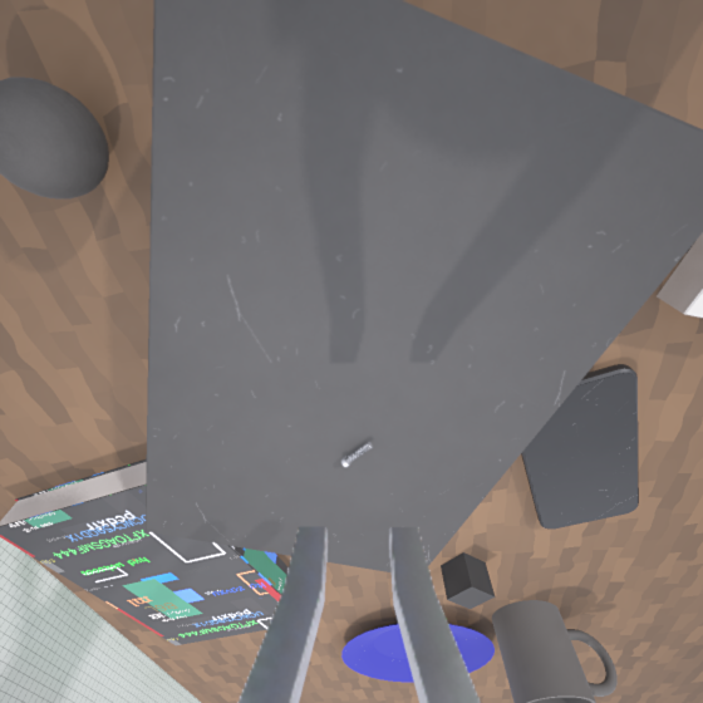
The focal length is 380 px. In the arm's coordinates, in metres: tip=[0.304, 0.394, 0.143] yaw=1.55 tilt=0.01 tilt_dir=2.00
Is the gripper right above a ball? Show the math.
Ball: at (49, 139)
Where the gripper would land: (357, 424)
Error right in the image ≈ -0.111 m
Error up in the image ≈ 0.113 m
Image right, in the arm's axes = (cos(yaw), sin(yaw)) = (cos(1.55), sin(1.55)) = (0.021, 1.000)
Image up, in the arm's axes = (-sin(yaw), cos(yaw)) = (-1.000, 0.021)
Move = error right * image right + error up * image up = -0.111 * (0.021, 1.000) + 0.113 * (-1.000, 0.021) = (-0.115, -0.109) m
Goal = tip + move = (0.304, 0.394) + (-0.115, -0.109) = (0.189, 0.285) m
Distance to move = sqrt((-0.115)^2 + (-0.109)^2) = 0.158 m
Lined up (within 0.02 m)? 0.158 >= 0.02, so no
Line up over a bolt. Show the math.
Bolt: at (355, 455)
Where the gripper would land: (357, 424)
Error right in the image ≈ -0.001 m
Error up in the image ≈ -0.016 m
Image right, in the arm's axes = (cos(yaw), sin(yaw)) = (cos(1.55), sin(1.55)) = (0.021, 1.000)
Image up, in the arm's axes = (-sin(yaw), cos(yaw)) = (-1.000, 0.021)
Move = error right * image right + error up * image up = -0.001 * (0.021, 1.000) + (-0.016) * (-1.000, 0.021) = (0.016, -0.001) m
Goal = tip + move = (0.304, 0.394) + (0.016, -0.001) = (0.320, 0.393) m
Distance to move = sqrt(0.016^2 + (-0.001)^2) = 0.016 m
Lined up before moving (within 0.02 m)? 0.016 < 0.02, so yes
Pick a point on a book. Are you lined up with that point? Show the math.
Book: at (142, 564)
Where the gripper would land: (357, 424)
Error right in the image ≈ -0.185 m
Error up in the image ≈ -0.205 m
Image right, in the arm's axes = (cos(yaw), sin(yaw)) = (cos(1.55), sin(1.55)) = (0.021, 1.000)
Image up, in the arm's axes = (-sin(yaw), cos(yaw)) = (-1.000, 0.021)
Move = error right * image right + error up * image up = -0.185 * (0.021, 1.000) + (-0.205) * (-1.000, 0.021) = (0.201, -0.189) m
Goal = tip + move = (0.304, 0.394) + (0.201, -0.189) = (0.505, 0.205) m
Distance to move = sqrt(0.201^2 + (-0.189)^2) = 0.276 m
Lined up (within 0.02 m)? 0.276 >= 0.02, so no
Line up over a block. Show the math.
Block: at (467, 581)
Where the gripper would land: (357, 424)
Error right in the image ≈ 0.099 m
Error up in the image ≈ -0.240 m
Image right, in the arm's axes = (cos(yaw), sin(yaw)) = (cos(1.55), sin(1.55)) = (0.021, 1.000)
Image up, in the arm's axes = (-sin(yaw), cos(yaw)) = (-1.000, 0.021)
Move = error right * image right + error up * image up = 0.099 * (0.021, 1.000) + (-0.240) * (-1.000, 0.021) = (0.242, 0.094) m
Goal = tip + move = (0.304, 0.394) + (0.242, 0.094) = (0.546, 0.488) m
Distance to move = sqrt(0.242^2 + 0.094^2) = 0.260 m
Lined up before moving (within 0.02 m)? 0.260 >= 0.02, so no
